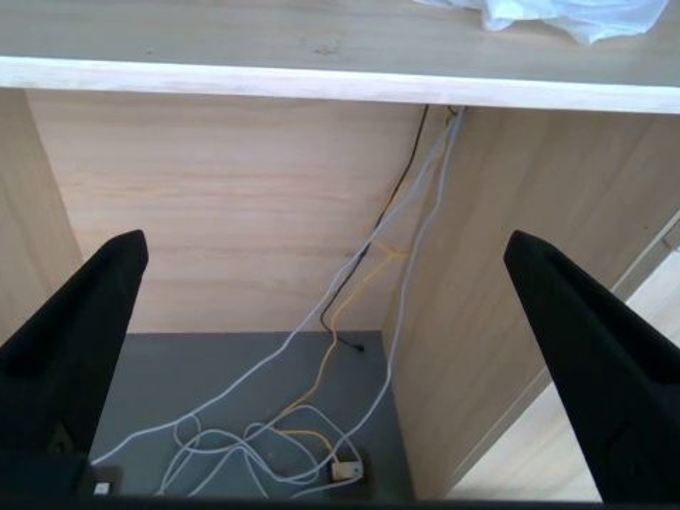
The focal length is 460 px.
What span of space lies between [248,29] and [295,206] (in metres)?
0.644

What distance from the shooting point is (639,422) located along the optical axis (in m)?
0.087

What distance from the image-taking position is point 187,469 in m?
0.986

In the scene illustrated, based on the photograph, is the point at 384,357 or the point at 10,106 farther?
the point at 384,357

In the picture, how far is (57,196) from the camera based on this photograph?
2.759 feet

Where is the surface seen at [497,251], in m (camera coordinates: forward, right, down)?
(0.723, 0.231, -0.004)

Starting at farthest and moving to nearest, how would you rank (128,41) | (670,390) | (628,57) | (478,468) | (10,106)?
(478,468), (10,106), (628,57), (128,41), (670,390)

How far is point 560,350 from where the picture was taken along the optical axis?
0.112 m

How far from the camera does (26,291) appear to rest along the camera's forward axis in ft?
2.381

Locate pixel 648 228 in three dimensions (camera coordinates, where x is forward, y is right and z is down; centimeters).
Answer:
(47.2, 28.6, -2.4)

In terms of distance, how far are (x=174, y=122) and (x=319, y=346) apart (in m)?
0.665

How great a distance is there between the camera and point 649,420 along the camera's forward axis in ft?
0.279

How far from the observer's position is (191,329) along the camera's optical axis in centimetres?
118.5

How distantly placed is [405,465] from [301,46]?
989 mm

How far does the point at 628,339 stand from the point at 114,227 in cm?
97.9

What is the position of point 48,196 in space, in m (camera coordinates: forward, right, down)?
(0.807, -0.521, -0.105)

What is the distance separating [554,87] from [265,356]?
1.001 meters

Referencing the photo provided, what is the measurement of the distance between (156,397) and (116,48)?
97.1 centimetres

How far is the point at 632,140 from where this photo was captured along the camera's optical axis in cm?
49.3

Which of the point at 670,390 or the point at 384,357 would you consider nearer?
the point at 670,390

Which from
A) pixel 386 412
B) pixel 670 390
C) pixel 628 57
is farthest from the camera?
pixel 386 412

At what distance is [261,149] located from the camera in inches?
33.49

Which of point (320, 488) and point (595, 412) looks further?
point (320, 488)
